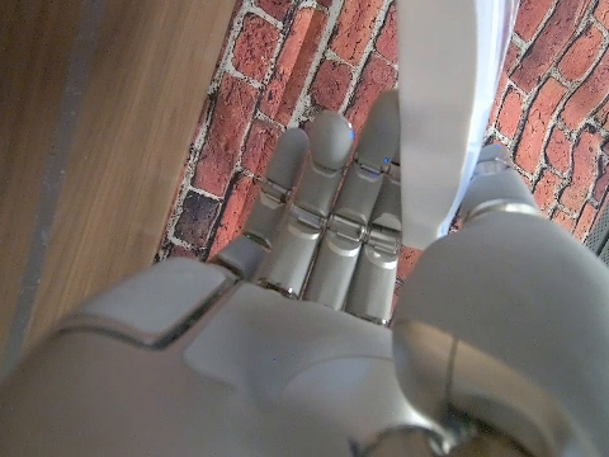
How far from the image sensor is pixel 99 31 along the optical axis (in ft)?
0.817

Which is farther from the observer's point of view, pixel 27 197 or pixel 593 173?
pixel 593 173

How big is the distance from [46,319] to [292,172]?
0.335 metres

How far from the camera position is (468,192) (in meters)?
0.088

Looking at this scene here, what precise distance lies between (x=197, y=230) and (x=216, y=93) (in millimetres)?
218

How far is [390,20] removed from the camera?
0.477m

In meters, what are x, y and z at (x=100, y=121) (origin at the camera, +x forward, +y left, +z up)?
(0.287, 0.181, 0.089)

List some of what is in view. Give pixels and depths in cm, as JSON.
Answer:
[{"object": "medicine box", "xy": [447, 108], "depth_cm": 7.3}]

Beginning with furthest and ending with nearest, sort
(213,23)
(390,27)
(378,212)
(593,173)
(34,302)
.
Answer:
(593,173) → (390,27) → (213,23) → (34,302) → (378,212)

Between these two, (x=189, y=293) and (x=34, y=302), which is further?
(x=34, y=302)

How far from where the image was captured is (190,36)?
380mm

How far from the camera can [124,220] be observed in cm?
39.3

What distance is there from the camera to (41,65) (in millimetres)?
215

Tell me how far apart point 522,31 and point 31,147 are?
27.85 inches

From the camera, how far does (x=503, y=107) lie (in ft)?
1.681

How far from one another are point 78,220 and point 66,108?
106 millimetres

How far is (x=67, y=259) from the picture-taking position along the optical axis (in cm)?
31.6

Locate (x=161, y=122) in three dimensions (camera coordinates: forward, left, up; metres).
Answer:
(0.391, 0.176, 0.123)
